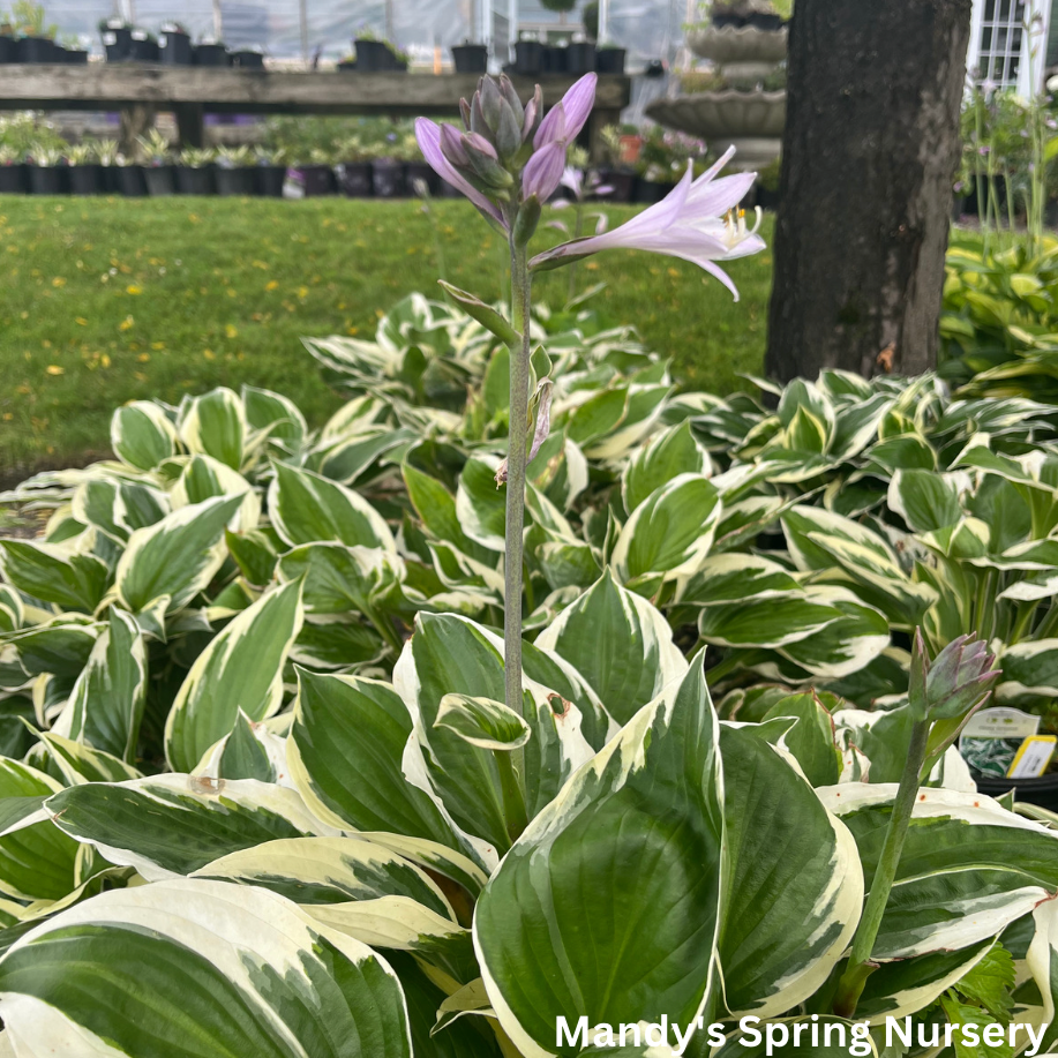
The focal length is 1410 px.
The range from the camera to the plant label tag at 996,740 is 40.3 inches.
The variegated hosta leaf at 179,820 and the green stem at 517,481 differ in depth, and the closer of them is the green stem.
The hosta flower stalk at 512,203 is at a depth of 20.5 inches.
